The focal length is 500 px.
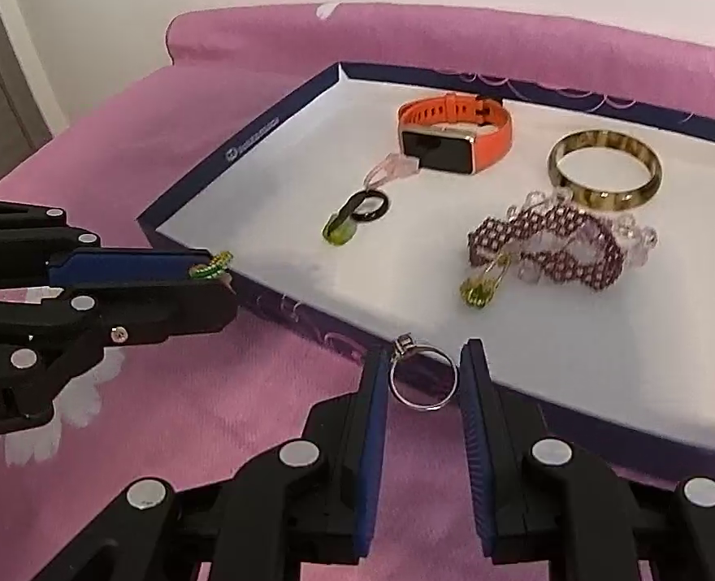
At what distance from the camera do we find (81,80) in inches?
38.17

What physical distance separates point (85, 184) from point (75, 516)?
11.07 inches

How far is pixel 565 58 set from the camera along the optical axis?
29.5cm

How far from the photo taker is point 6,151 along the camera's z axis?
1.156 m

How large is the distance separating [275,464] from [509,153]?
0.760 ft

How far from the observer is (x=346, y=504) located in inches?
3.04

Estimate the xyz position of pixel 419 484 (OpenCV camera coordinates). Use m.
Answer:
(0.019, 0.066, 0.159)

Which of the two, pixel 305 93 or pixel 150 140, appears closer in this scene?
pixel 305 93

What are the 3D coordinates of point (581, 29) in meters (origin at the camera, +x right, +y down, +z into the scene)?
(0.151, -0.178, 0.282)

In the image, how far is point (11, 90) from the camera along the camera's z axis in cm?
109.0

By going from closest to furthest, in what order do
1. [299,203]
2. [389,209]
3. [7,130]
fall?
[389,209] < [299,203] < [7,130]

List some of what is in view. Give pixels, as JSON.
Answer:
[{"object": "thin silver ring", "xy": [422, 380]}]

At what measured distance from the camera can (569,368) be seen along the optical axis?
0.172m

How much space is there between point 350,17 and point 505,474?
16.34 inches

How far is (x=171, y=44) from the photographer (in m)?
0.550

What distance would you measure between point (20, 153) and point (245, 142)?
1339 mm

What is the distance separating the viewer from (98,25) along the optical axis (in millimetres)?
744

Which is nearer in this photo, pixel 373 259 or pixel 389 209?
pixel 373 259
